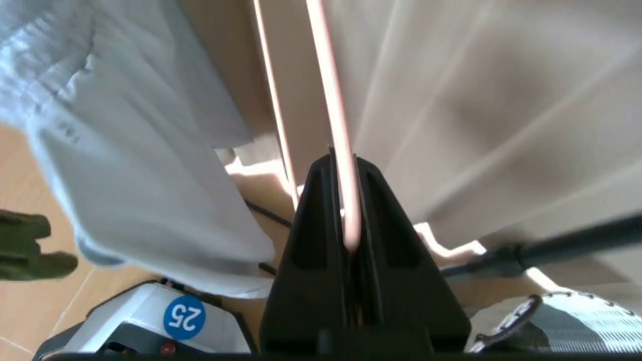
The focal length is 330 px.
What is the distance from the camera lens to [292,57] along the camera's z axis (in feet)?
1.681

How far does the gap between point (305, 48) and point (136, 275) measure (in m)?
0.931

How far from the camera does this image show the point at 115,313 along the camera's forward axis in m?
0.779

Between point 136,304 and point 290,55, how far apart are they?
2.258 ft

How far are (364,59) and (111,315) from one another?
812 mm

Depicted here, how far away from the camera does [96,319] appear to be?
2.548 feet

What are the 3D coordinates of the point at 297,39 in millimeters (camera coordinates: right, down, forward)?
(-33, -213, 480)

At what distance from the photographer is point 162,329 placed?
0.757m

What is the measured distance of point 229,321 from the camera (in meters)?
0.789

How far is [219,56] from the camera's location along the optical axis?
59.3cm

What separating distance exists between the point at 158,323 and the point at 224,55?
2.034 feet

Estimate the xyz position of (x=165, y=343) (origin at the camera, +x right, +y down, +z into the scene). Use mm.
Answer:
(-357, 367, 747)

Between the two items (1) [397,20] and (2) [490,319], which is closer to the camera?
(1) [397,20]

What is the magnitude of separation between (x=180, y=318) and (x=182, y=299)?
4.3cm

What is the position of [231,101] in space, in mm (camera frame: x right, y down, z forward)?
(-182, -168, 668)

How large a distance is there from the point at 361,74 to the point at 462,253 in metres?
0.824

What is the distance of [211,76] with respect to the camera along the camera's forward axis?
0.619 meters

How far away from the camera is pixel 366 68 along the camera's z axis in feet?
1.518

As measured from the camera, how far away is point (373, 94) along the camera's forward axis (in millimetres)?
517
